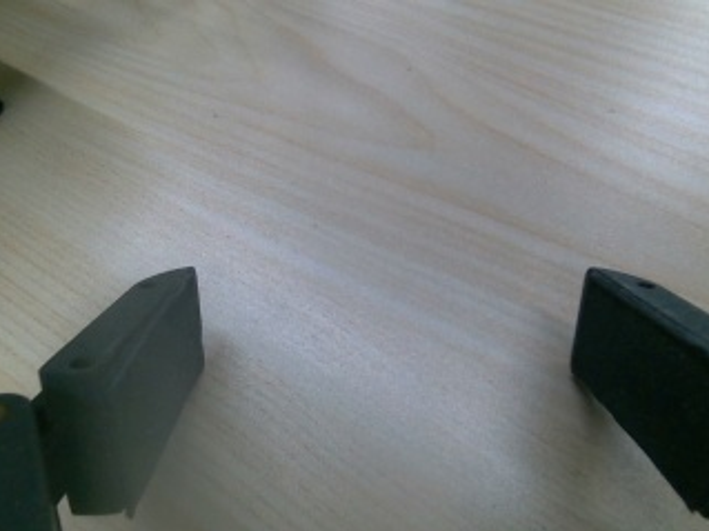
What's the depth of pixel (x=516, y=349) in this frame? Answer in centimetres. Answer in JSON.
=> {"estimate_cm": 10.6}
How much greater is the camera distance to pixel (x=547, y=141) than to pixel (x=498, y=298)? Answer in centimetres. Answer in JSON.
=> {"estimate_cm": 2.3}
Between pixel (x=458, y=481) and pixel (x=541, y=161), which is at greater depth? Answer in JSON.
=> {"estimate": "pixel (x=541, y=161)"}
Which one's nearer, pixel (x=605, y=83) or pixel (x=670, y=216)? Answer in JSON.
=> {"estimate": "pixel (x=670, y=216)"}
Could you tell me how far apart pixel (x=605, y=83) and pixel (x=670, y=216) really are? Answer in centimetres. Answer in JSON.
=> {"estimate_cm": 4.8}
Estimate how far pixel (x=458, y=481) lies from pixel (x=547, y=141) in the physical scene. Answer in centimetres. Answer in JSON.
=> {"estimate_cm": 9.3}
How far are pixel (x=498, y=298) and pixel (x=516, y=349) from each other? Answer in centimetres. Answer in JSON.
=> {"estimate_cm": 1.2}
